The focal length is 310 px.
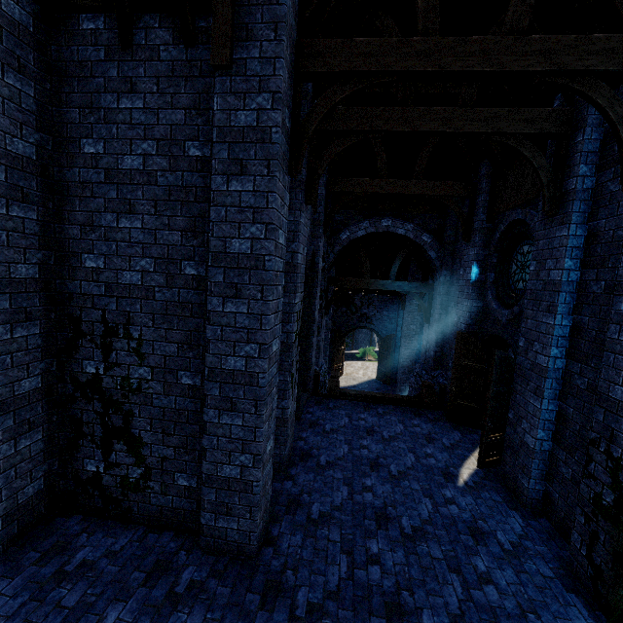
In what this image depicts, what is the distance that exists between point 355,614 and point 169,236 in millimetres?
5254

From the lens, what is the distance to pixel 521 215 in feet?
23.2

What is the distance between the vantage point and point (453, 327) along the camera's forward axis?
11008 mm

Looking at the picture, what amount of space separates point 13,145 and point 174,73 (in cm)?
218

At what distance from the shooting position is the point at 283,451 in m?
6.09

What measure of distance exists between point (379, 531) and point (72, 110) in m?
7.60

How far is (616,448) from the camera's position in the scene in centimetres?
388

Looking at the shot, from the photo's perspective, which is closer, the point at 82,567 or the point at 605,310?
the point at 82,567

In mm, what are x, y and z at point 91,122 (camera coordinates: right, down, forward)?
(-2973, -2564, 4219)

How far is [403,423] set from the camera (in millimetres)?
8750

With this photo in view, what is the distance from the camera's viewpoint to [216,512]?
4.27 metres

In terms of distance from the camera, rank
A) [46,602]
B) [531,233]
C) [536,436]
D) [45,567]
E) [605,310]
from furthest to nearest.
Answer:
[531,233] → [536,436] → [605,310] → [45,567] → [46,602]

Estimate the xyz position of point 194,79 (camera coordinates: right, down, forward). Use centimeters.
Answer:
(-151, -298, 400)

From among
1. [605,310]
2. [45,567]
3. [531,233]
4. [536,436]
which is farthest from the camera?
[531,233]

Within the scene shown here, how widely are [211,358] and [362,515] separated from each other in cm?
374

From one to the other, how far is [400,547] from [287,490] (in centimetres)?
208

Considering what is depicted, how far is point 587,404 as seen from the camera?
15.6ft

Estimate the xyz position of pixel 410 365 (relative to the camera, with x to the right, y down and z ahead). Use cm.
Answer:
(590, 323, 1861)

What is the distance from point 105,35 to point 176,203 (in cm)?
234

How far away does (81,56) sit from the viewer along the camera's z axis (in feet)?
13.6

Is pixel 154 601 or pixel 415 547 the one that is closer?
pixel 154 601

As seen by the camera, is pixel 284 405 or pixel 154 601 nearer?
pixel 154 601

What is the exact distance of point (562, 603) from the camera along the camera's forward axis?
3.99 m
